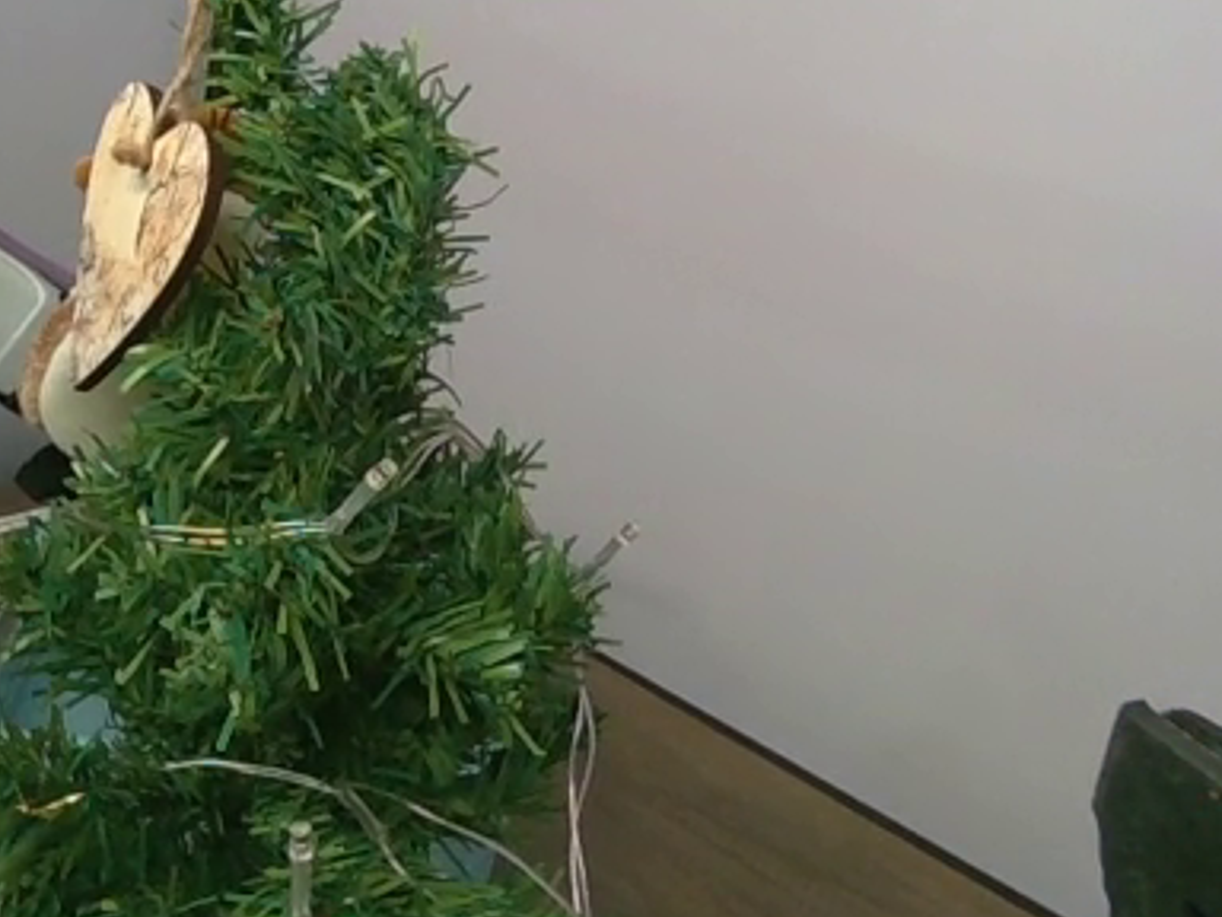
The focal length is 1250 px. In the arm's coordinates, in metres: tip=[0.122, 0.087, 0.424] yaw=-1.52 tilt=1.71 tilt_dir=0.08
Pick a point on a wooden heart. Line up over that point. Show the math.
Wooden heart: at (151, 214)
Going straight down, the gripper lands: below the image
Offset right in the image ~ -0.089 m
Offset up in the image ~ 0.215 m
Image right, in the arm's axes = (cos(yaw), sin(yaw)) = (cos(-1.52), sin(-1.52)) = (0.051, -0.999)
Image up, in the arm's axes = (-sin(yaw), cos(yaw)) = (0.999, 0.051)
Move = offset right * image right + offset up * image up = -0.089 * (0.051, -0.999) + 0.215 * (0.999, 0.051) = (0.210, 0.100) m
Target = tip + move = (0.122, 0.087) + (0.210, 0.100) = (0.332, 0.187) m
Distance to move = sqrt(0.210**2 + 0.100**2) = 0.233 m
Lined up already (within 0.02 m)? 0.233 >= 0.02, so no
